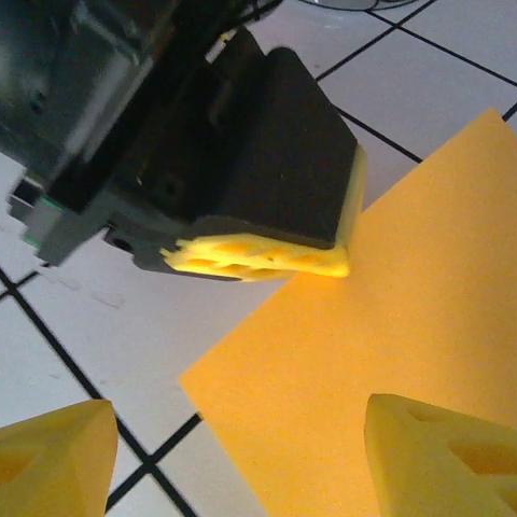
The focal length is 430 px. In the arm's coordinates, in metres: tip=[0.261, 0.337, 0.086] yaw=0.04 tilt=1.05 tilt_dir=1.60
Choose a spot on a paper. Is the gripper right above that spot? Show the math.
Paper: at (450, 317)
Where the gripper would land: (236, 470)
Error right in the image ≈ 0.093 m
Error up in the image ≈ 0.058 m
Image right, in the arm's axes = (cos(yaw), sin(yaw)) = (cos(0.04), sin(0.04)) = (0.999, 0.040)
Image up, in the arm's axes = (-sin(yaw), cos(yaw)) = (-0.040, 0.999)
Move = error right * image right + error up * image up = 0.093 * (0.999, 0.040) + 0.058 * (-0.040, 0.999) = (0.091, 0.062) m
Goal = tip + move = (0.261, 0.337) + (0.091, 0.062) = (0.352, 0.399) m
Distance to move = sqrt(0.091^2 + 0.062^2) = 0.110 m
Lined up (within 0.02 m)? 0.110 >= 0.02, so no
